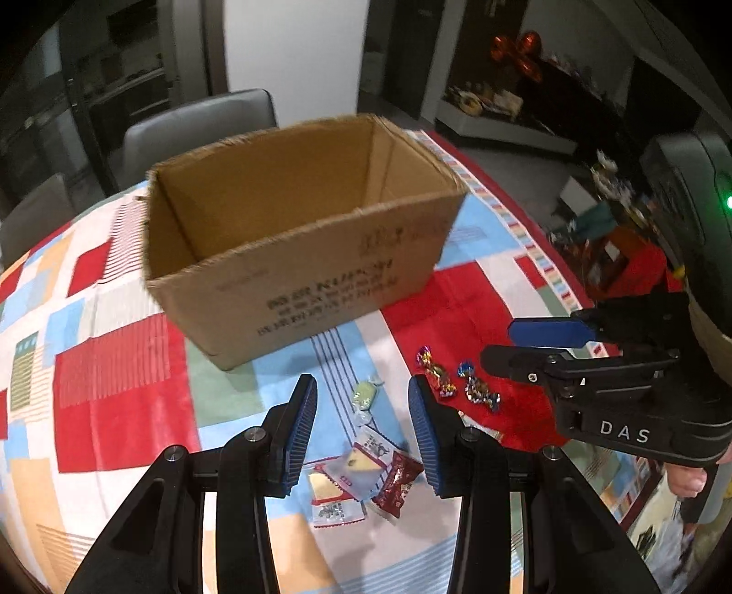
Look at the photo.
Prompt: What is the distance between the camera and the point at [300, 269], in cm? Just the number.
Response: 17.4

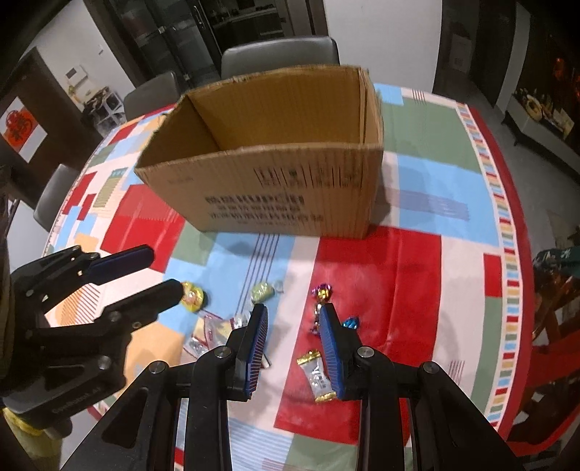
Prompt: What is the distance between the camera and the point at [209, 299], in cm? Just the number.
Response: 26.9

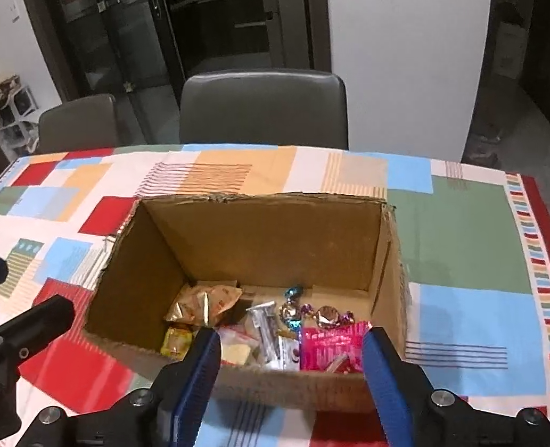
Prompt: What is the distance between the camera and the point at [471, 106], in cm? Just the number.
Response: 110.6

